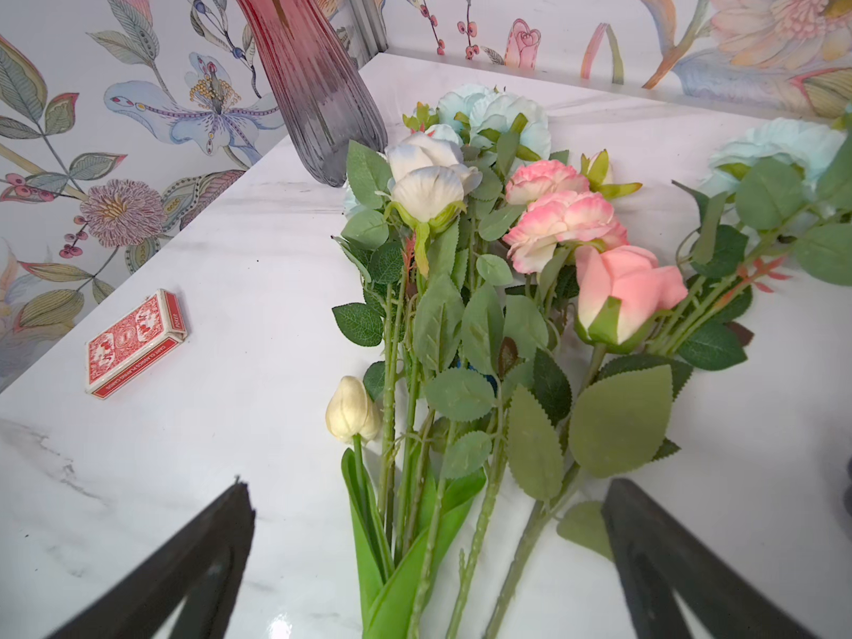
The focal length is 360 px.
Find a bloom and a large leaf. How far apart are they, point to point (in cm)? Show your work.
Bloom: at (124, 214), depth: about 47.1 cm
Large leaf: at (624, 407), depth: about 19.8 cm
Difference in the image plane: about 53.5 cm
Depth difference = 47.1 - 19.8 = 27.3 cm
Distance = sqrt(difference in the image plane^2 + depth difference^2) = sqrt(53.5^2 + 27.3^2) = 60.1 cm
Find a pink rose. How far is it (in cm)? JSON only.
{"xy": [567, 216], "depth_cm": 22.1}
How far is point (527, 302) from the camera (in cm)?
20.9
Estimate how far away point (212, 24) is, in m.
0.443
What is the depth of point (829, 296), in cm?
22.3
